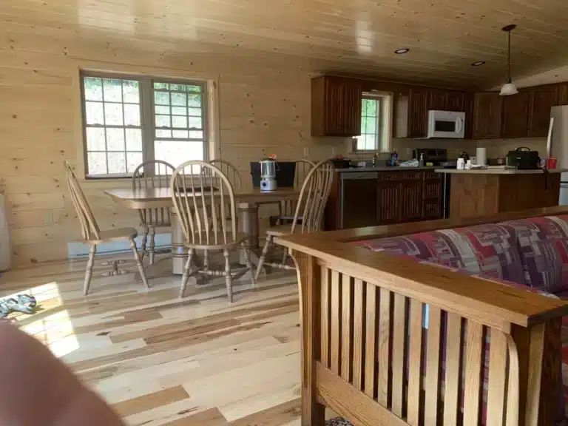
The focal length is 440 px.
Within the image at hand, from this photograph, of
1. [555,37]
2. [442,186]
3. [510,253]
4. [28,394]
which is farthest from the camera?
[442,186]

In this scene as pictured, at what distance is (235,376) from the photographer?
206 centimetres

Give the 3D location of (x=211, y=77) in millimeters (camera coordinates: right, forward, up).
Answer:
(-809, 4930, 1523)

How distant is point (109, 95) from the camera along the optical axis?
4.54 m

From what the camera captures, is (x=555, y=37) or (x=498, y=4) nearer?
(x=498, y=4)

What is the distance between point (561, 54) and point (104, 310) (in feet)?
20.5

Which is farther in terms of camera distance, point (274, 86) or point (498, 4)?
point (274, 86)

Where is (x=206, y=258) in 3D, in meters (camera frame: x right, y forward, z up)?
(-0.58, 3.30, -0.34)

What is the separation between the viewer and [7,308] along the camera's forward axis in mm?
2795

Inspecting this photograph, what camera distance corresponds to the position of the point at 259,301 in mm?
3068

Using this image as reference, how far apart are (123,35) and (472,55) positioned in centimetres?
413

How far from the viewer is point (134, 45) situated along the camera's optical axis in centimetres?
438

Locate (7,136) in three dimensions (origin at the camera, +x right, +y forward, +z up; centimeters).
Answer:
(-254, 404, 70)

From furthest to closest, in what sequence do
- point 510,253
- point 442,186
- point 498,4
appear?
point 442,186 → point 498,4 → point 510,253

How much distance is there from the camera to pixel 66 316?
276 centimetres

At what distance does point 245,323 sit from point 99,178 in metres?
2.66

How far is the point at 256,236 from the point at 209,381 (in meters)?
1.91

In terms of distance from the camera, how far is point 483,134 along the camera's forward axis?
6.70 meters

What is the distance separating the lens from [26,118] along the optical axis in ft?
13.5

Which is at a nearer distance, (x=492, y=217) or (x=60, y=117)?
(x=492, y=217)

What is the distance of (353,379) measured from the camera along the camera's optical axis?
1352 mm

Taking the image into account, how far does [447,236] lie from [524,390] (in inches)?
34.5

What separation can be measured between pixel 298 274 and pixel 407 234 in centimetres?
47
